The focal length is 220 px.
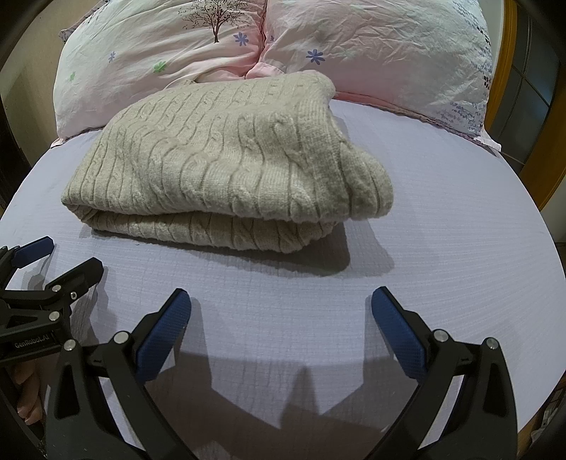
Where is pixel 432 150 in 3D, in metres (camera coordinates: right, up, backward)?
(0.195, 0.107, -0.217)

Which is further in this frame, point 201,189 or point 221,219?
point 221,219

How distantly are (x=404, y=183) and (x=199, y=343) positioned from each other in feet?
0.669

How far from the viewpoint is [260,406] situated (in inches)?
3.18

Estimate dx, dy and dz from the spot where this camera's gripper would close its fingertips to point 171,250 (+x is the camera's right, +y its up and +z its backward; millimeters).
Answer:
(-75, 25, -1)

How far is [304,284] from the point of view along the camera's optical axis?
12.1 cm

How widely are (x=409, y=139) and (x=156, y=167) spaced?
27.7 centimetres

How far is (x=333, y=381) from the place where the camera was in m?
0.089

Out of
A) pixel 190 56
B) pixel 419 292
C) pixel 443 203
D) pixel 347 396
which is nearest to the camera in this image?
pixel 347 396

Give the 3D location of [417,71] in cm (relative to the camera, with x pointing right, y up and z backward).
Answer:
(20.3, 24.1, -20.7)

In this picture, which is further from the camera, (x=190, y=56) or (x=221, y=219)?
(x=190, y=56)

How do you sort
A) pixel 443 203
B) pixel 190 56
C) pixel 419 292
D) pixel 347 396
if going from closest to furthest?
pixel 347 396 → pixel 419 292 → pixel 443 203 → pixel 190 56

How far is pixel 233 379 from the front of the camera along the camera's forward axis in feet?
0.291

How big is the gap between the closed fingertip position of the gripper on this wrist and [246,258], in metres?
0.031

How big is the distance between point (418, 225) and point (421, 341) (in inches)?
4.44

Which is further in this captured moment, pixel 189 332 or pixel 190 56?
pixel 190 56

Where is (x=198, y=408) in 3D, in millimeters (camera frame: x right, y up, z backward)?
(-42, -89, -77)

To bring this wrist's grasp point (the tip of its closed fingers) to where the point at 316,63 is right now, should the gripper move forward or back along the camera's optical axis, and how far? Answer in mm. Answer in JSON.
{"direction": "forward", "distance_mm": 103}

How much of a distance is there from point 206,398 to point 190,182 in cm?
11.0

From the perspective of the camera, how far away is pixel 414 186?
0.173 metres

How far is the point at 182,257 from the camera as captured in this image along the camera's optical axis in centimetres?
12.9

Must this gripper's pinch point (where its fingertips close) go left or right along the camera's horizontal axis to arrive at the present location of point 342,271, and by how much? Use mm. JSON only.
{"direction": "right", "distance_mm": 36}

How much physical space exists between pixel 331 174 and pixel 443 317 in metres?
0.116

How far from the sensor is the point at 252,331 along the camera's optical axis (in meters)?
0.105

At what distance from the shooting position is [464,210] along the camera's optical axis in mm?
160

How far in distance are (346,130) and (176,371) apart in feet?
0.868

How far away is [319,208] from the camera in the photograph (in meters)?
0.094
